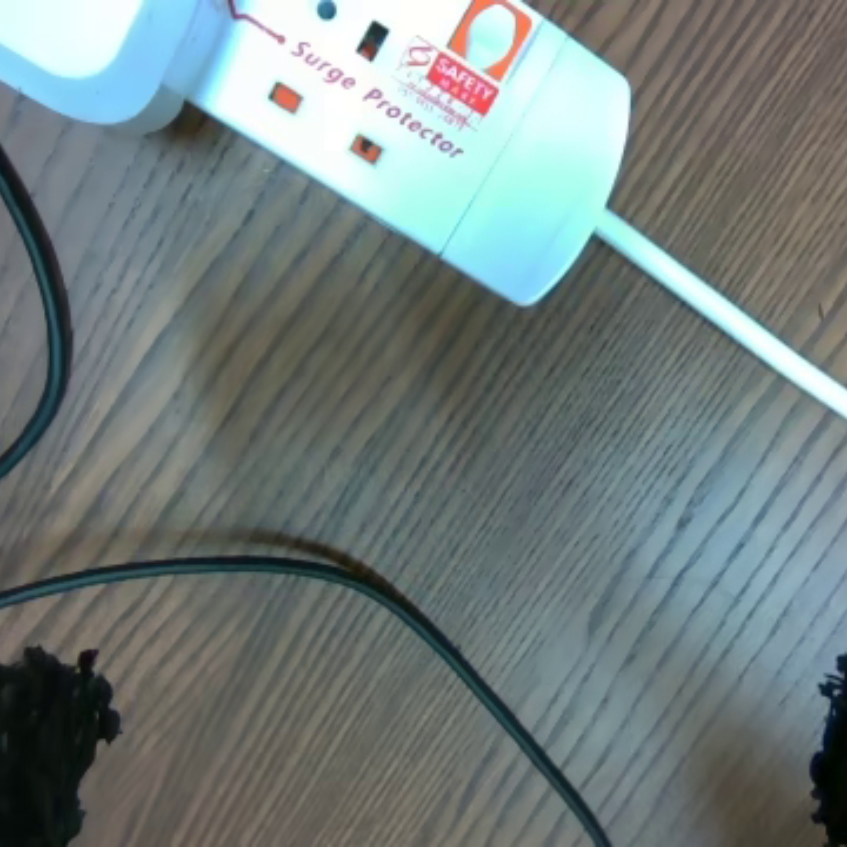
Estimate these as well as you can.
Can you tell me how I should move the hand, sideways, vertically and forward or back, to get to the white elongated power-strip socket at [427, 118]? A rough figure will do.
Left: 0 inches; up: 2 inches; forward: 5 inches
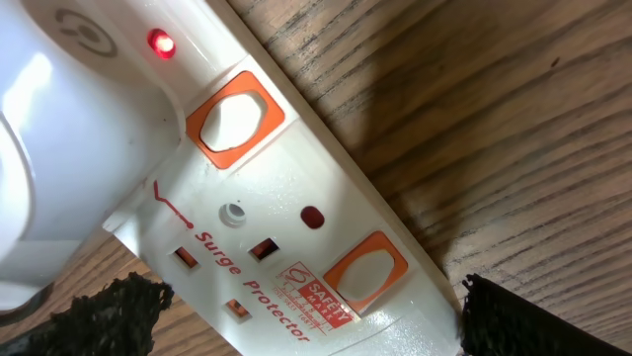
Can you tell me how I should move the hand, sideways, vertically and forward or back, to get to the socket? A rough figure will do.
Left: 0 inches; up: 1 inch; back: 0 inches
